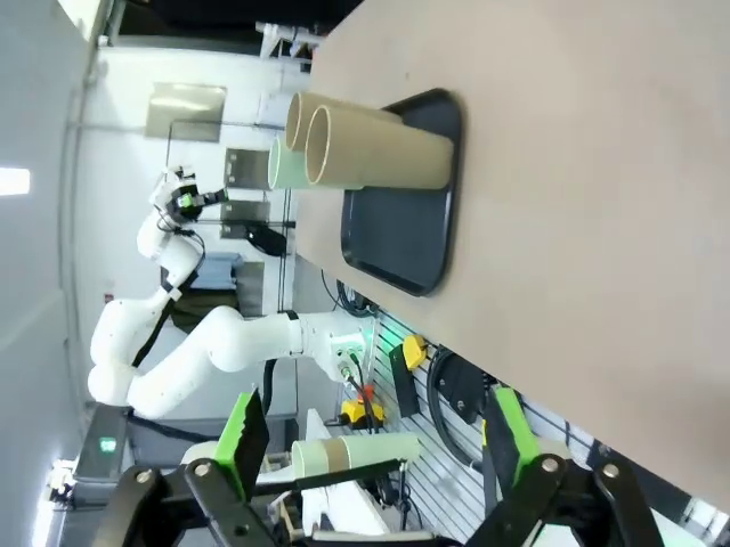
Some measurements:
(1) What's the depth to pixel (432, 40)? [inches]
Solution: 19.3 in
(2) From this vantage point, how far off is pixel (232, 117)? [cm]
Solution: 388.7 cm
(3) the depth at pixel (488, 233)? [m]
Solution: 0.412 m
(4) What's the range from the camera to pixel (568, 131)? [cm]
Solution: 30.8 cm
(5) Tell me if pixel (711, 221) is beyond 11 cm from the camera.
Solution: yes
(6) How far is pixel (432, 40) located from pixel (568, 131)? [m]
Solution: 0.287 m
